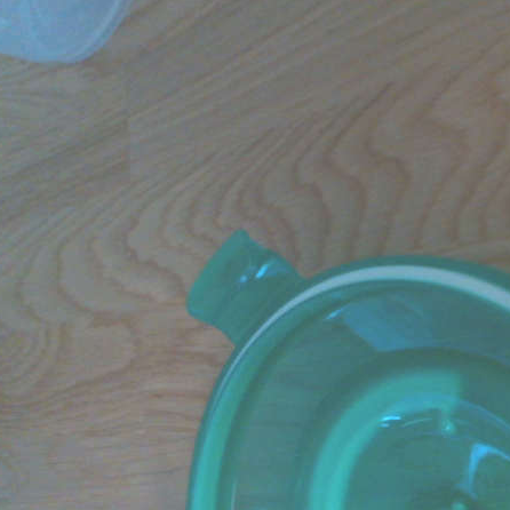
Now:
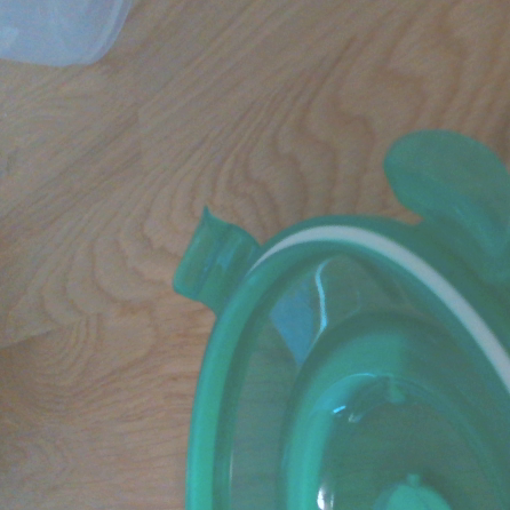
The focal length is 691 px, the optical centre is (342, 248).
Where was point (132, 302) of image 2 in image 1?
[108, 313]
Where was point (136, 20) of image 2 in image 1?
[132, 27]
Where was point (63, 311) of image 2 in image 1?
[16, 316]
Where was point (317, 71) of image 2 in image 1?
[348, 109]
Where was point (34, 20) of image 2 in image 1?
[11, 12]
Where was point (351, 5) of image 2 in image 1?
[391, 52]
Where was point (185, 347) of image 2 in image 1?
[174, 363]
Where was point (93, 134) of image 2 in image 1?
[67, 136]
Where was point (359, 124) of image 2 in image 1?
[393, 165]
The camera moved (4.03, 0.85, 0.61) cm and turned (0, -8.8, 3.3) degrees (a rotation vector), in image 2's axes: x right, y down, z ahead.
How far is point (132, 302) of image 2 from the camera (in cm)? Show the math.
Same point in image 1: (108, 313)
Lens distortion: small
Without the rotation = (108, 313) rotated by (0, 8.8, -3.3) degrees = (225, 320)
Shift in x = 225 - 132 = 93 px
Pixels from centre = 225 - 342 = -117 px
Depth = (focal length * move right - pixels from centre * move ahead) / shift = (691 * 4.03 - (-117) * 0.61) / 93 = (2784.73 - (-71.37)) / 93 = 2856.1 / 93 = 30.7 cm
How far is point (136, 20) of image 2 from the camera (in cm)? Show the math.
Same point in image 1: (132, 27)
Lens distortion: small
Without the rotation = (132, 27) rotated by (0, 8.8, -3.3) degrees = (232, 44)
Shift in x = 232 - 136 = 96 px
Pixels from centre = 232 - 342 = -110 px
Depth = (focal length * move right - pixels from centre * move ahead) / shift = (691 * 4.03 - (-110) * 0.61) / 96 = (2784.73 - (-67.1)) / 96 = 2851.83 / 96 = 29.7 cm
